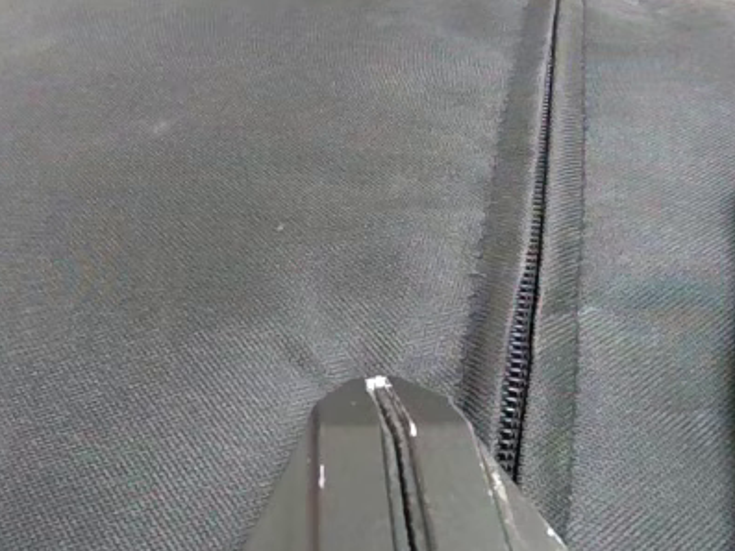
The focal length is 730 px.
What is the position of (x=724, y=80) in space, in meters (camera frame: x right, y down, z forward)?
(0.075, -0.041, 0.163)

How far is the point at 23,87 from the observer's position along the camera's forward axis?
175 millimetres

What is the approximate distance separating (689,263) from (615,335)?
0.022 meters

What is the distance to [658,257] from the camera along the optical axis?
0.390 feet

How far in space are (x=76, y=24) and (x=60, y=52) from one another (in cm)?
1.6

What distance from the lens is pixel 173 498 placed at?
0.286 feet

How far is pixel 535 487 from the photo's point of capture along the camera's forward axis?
3.46 inches

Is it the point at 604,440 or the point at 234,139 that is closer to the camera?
the point at 604,440

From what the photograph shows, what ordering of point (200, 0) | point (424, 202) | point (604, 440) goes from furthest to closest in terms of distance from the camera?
1. point (200, 0)
2. point (424, 202)
3. point (604, 440)

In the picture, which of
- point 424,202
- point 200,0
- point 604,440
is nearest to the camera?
point 604,440

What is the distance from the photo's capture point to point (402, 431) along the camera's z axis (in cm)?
6.9

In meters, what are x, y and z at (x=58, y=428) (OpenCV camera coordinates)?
(-0.042, 0.021, 0.095)

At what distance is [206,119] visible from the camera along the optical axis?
153 mm

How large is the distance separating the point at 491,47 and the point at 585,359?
9.4cm

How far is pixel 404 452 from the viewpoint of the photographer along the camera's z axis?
0.066 m

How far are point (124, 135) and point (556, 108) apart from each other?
8.8 cm

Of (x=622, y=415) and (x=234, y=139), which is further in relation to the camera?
(x=234, y=139)

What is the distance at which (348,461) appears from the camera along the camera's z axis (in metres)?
0.067

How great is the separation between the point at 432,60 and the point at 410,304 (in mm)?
77

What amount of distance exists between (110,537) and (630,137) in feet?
0.378

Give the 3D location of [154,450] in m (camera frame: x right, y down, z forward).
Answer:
(-0.028, 0.023, 0.093)

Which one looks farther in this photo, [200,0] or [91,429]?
[200,0]

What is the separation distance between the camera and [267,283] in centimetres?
11.5
